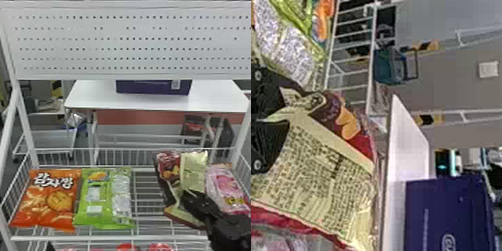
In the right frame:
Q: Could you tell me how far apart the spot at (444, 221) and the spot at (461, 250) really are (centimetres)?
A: My estimate is 11.7cm.
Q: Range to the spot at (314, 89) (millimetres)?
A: That's 443mm.
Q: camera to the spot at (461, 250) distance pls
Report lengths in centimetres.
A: 106.2cm.
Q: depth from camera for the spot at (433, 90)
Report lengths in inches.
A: Depth: 90.1in.
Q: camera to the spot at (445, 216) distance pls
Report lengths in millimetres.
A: Approximately 1138mm.
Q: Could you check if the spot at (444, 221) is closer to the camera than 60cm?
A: No.
